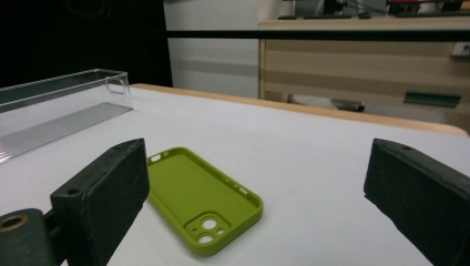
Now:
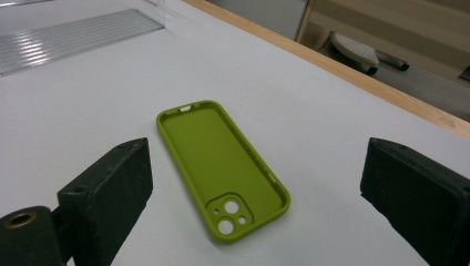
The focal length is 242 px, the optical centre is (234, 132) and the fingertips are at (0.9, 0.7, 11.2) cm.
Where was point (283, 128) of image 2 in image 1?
[248, 154]
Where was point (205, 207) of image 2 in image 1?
[183, 227]
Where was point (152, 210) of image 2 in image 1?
[131, 245]
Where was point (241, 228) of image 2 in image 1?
[219, 236]
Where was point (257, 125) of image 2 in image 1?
[224, 157]
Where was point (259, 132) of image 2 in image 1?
[227, 162]
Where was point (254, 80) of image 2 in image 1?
[217, 127]
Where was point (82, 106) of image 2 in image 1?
[59, 178]
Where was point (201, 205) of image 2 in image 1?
[179, 227]
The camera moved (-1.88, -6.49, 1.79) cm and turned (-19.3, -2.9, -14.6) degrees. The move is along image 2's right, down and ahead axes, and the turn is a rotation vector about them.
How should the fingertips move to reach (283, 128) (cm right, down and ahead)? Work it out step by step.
In image 1: (248, 154)
Lens distortion: small
With the camera's turn undone = (248, 154) rotated by (19.3, 2.9, 14.6) degrees = (265, 77)
Disparity in y = 77 - 128 = -51 px
Pixels from centre = 77 - 132 = -55 px
Depth = (focal length · move down - pixels from centre · move ahead) / disparity = (242 · (-6.49) - (-55) · 1.79) / (-51) = (-1570.58 - (-98.45)) / (-51) = -1472.13 / (-51) = 28.9 cm
Right of the camera = (x - centre x) · depth / focal length = (283 - 234) · 28.9 / 242 = 5.9 cm
Down from the camera = (y - centre y) · depth / focal length = (128 - 132) · 28.9 / 242 = -0.5 cm
From the fingertips = (right, down, depth) - fingertips = (5.9, -0.5, 28.9) - (0.9, 0.7, 11.2) = (5.0, -1.2, 17.7) cm
Is that point where the fingertips would close? no
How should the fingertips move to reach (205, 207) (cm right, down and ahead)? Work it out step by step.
In image 1: (183, 227)
Lens distortion: small
With the camera's turn undone = (183, 227) rotated by (19.3, 2.9, 14.6) degrees = (188, 128)
Disparity in y = 128 - 207 = -79 px
Pixels from centre = 128 - 132 = -4 px
Depth = (focal length · move down - pixels from centre · move ahead) / disparity = (242 · (-6.49) - (-4) · 1.79) / (-79) = (-1570.58 - (-7.16)) / (-79) = -1563.42 / (-79) = 19.8 cm
Right of the camera = (x - centre x) · depth / focal length = (205 - 234) · 19.8 / 242 = -2.4 cm
Down from the camera = (y - centre y) · depth / focal length = (207 - 132) · 19.8 / 242 = 6.1 cm
From the fingertips = (right, down, depth) - fingertips = (-2.4, 6.1, 19.8) - (0.9, 0.7, 11.2) = (-3.3, 5.4, 8.6) cm
Is that point where the fingertips would close? no
